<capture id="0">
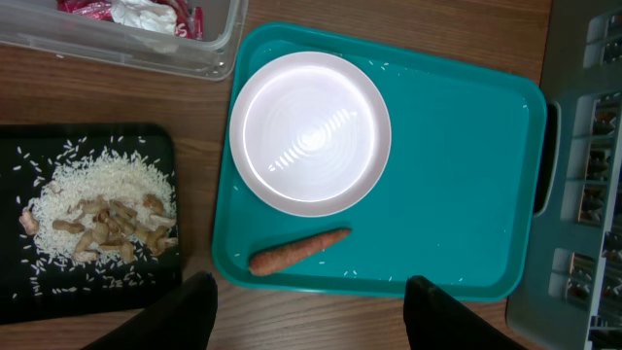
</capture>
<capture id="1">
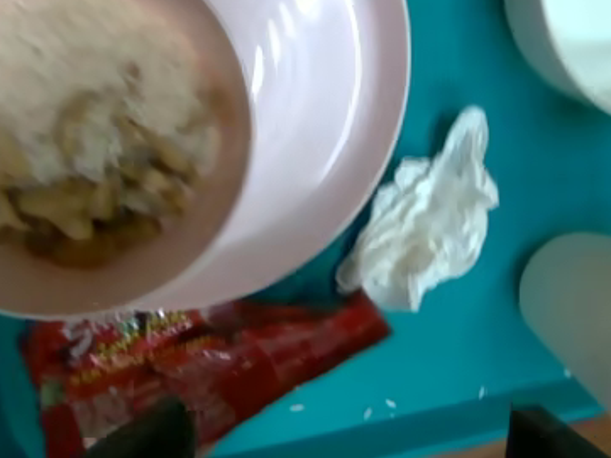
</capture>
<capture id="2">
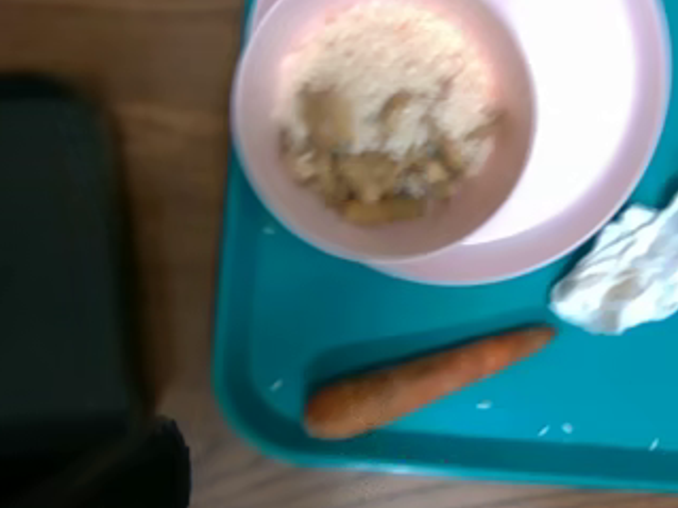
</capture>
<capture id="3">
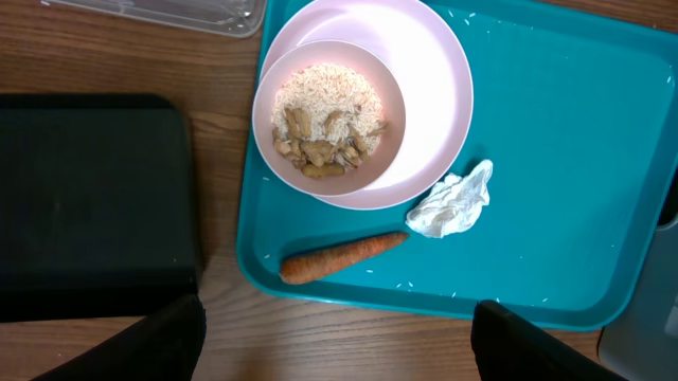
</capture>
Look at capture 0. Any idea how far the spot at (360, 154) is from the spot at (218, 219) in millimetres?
Roughly 182 millimetres in a straight line.
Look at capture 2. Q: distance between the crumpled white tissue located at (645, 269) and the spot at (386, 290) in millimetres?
~124 millimetres
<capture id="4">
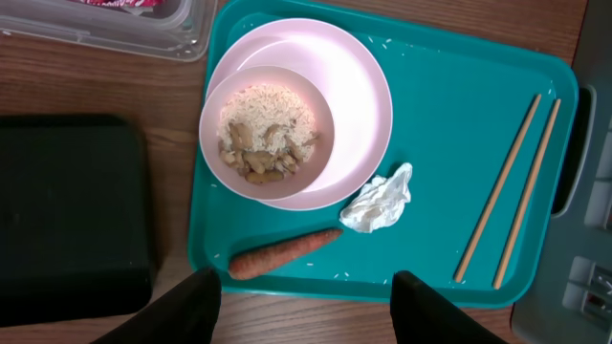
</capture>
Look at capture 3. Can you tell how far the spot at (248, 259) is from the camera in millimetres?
Estimated at 327 millimetres.
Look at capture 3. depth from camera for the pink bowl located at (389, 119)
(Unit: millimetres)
Depth: 289 millimetres.
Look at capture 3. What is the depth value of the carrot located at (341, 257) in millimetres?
Somewhere near 322 millimetres.
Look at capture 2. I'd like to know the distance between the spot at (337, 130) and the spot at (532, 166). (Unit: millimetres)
Roughly 95 millimetres in a straight line.
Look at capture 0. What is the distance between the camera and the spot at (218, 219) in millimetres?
I'd say 352 millimetres.
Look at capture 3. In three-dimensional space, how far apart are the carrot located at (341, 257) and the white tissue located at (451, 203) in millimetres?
Straight line: 114 millimetres.
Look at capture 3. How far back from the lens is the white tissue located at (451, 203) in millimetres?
I'd estimate 321 millimetres.
